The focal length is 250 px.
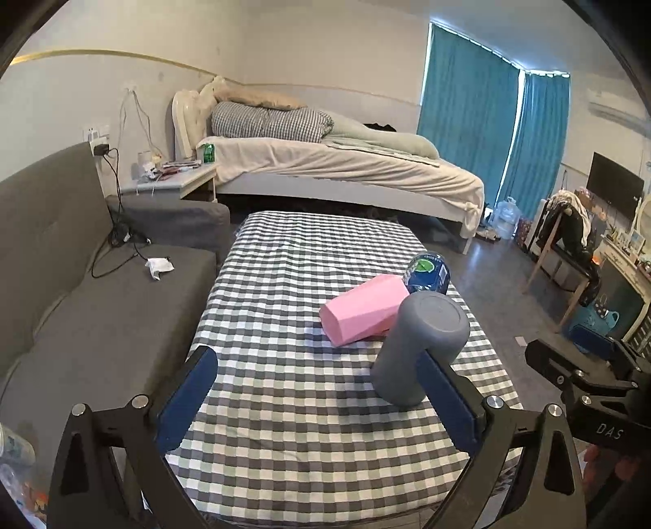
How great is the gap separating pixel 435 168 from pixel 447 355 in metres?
1.597

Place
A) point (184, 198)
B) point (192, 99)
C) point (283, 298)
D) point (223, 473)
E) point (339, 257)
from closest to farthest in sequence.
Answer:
point (223, 473)
point (283, 298)
point (339, 257)
point (184, 198)
point (192, 99)

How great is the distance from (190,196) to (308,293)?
1.104 metres

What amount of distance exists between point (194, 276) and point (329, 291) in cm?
50.8

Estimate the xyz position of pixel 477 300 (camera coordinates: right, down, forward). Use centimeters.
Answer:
(93.7, 12.2, 124.1)

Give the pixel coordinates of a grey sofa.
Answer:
(81, 305)

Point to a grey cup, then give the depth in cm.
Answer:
(415, 346), 18.1 cm

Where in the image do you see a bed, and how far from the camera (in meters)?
(346,171), 1.414 meters

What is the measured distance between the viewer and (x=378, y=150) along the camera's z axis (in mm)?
1625

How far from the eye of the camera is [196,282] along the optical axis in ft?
2.244

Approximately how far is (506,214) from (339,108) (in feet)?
7.312

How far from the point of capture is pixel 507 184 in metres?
2.661

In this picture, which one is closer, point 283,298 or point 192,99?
point 283,298

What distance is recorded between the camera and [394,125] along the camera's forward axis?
8.061ft

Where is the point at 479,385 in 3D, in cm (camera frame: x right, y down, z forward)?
(19.9, 13.0, 23.8)

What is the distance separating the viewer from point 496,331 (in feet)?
3.396

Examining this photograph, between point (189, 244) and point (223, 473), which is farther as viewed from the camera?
point (189, 244)

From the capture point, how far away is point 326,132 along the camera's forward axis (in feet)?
5.400

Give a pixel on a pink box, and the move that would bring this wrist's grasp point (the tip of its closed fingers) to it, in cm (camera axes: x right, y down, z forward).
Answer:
[362, 309], offset (5.0, -0.2, 13.2)

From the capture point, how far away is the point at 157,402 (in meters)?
0.062

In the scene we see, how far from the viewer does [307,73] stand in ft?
6.976
